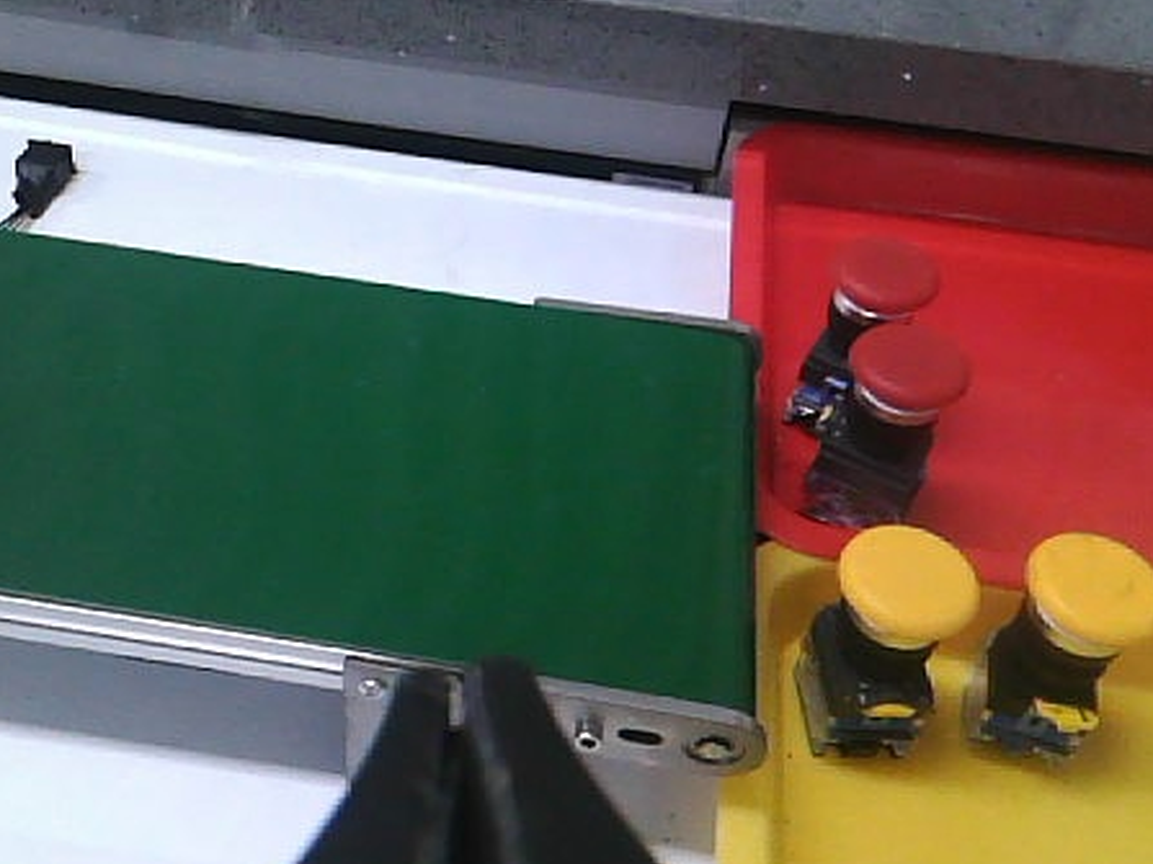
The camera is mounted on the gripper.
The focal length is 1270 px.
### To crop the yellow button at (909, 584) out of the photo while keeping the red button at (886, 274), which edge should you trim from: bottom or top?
bottom

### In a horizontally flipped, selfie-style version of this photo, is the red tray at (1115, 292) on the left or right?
left

